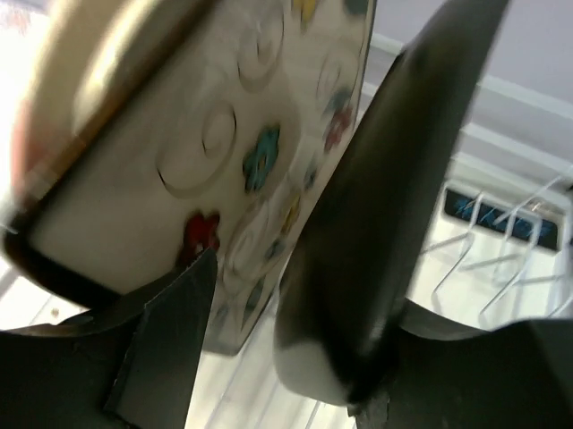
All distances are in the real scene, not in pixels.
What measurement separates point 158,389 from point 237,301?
0.129 metres

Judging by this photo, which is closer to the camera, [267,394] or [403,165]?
[403,165]

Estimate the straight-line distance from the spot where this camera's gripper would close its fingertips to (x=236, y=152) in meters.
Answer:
0.047

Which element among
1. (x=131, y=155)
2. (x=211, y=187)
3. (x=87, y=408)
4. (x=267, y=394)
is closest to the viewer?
(x=87, y=408)

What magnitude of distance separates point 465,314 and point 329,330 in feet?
0.797

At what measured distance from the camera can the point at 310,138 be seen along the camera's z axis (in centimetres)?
21.5

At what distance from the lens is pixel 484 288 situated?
0.960 ft

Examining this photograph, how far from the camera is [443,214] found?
0.311m

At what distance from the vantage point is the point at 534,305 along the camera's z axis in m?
0.291

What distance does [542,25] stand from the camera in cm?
22.3

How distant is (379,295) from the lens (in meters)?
0.081

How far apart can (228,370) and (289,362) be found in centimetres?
17.0

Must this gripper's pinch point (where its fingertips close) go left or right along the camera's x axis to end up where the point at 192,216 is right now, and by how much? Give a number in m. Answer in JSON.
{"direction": "left", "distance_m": 0.028}

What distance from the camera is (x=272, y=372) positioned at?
261 millimetres

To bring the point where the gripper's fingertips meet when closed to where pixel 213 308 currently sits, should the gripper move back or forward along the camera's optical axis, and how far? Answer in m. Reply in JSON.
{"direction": "forward", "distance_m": 0.036}

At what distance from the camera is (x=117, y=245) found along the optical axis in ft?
0.294

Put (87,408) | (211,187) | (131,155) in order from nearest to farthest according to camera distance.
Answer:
(87,408) → (131,155) → (211,187)

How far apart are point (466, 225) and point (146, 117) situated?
11.74 inches

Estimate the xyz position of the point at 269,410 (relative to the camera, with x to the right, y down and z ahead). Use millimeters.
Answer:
(-13, 139, 253)

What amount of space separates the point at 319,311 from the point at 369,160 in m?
0.049

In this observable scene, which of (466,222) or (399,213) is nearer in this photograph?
(399,213)

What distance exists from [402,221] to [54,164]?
0.078m

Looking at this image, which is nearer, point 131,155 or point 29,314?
point 131,155

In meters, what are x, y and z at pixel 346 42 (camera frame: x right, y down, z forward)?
(0.034, -0.101, 0.197)

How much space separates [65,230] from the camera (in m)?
0.073

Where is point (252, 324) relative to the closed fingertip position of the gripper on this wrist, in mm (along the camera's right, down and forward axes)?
(-19, 63, 114)

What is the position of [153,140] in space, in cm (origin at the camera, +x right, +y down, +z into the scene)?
(-3.4, -2.0, 9.0)
